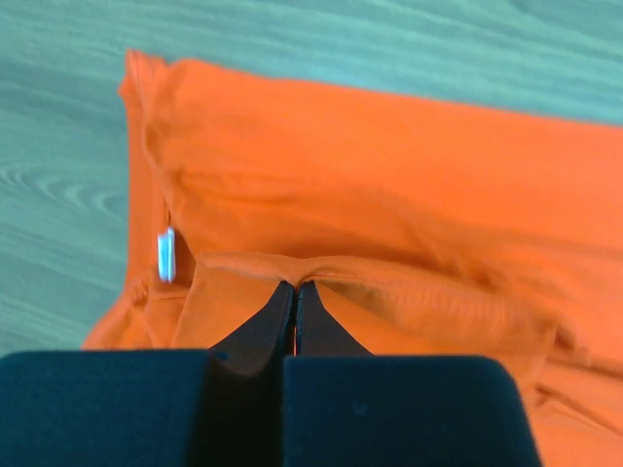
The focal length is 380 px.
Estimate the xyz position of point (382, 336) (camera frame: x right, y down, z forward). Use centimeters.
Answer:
(3.8, 5.5, 21.4)

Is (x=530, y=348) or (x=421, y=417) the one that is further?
(x=530, y=348)

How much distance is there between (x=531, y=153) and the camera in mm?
205

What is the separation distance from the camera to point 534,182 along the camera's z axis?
0.21m

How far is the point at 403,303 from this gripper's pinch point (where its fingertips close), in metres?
0.08

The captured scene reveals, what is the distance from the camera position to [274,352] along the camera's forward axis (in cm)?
7.8

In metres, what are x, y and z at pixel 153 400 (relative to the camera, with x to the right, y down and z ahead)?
(-0.013, 0.013, 0.031)

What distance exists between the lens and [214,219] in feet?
0.77

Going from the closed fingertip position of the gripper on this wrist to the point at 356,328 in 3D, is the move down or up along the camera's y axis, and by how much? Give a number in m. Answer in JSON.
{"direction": "down", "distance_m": 0.032}

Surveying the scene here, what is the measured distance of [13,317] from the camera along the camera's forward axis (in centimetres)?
27.9

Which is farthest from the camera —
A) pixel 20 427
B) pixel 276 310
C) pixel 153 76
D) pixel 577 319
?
pixel 153 76

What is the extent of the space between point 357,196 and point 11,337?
27.6 centimetres

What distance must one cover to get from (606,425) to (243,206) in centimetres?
24.2

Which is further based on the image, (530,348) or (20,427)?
(530,348)

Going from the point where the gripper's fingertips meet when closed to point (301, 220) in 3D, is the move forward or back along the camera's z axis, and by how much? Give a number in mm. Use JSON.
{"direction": "forward", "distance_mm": 80}

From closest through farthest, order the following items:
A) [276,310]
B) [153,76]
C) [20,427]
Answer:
[20,427]
[276,310]
[153,76]

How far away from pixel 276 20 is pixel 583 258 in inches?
8.61

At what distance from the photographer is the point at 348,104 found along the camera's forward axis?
219 mm

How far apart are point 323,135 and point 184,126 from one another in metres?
0.09

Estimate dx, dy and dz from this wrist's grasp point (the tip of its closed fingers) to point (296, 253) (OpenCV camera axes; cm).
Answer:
(-0.4, -0.9, 8.3)

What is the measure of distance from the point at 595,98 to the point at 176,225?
0.25 meters

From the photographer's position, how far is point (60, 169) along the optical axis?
0.26 metres

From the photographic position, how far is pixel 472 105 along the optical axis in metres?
0.21

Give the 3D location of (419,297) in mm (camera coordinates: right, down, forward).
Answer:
(57, 32, 206)

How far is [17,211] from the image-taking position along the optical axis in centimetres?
26.8

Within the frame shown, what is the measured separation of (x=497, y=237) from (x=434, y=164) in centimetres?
5.4
